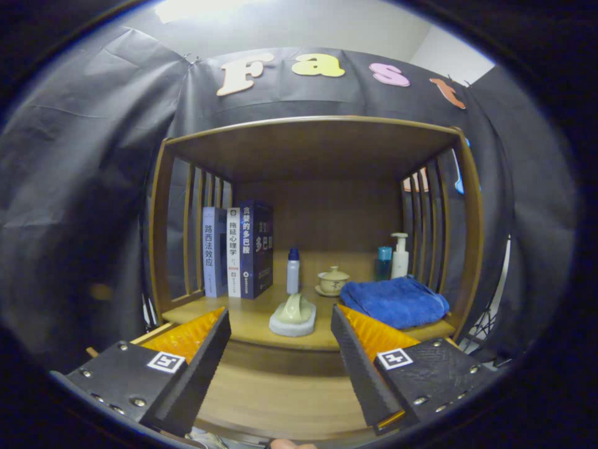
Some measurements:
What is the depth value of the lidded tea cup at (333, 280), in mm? 464 millimetres.
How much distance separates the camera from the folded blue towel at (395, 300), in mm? 311 millimetres.
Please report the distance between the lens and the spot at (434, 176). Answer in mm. 364 millimetres.
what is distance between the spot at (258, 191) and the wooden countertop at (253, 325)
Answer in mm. 457 millimetres.
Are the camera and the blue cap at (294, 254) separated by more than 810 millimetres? No.
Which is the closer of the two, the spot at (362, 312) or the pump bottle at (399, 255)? The spot at (362, 312).
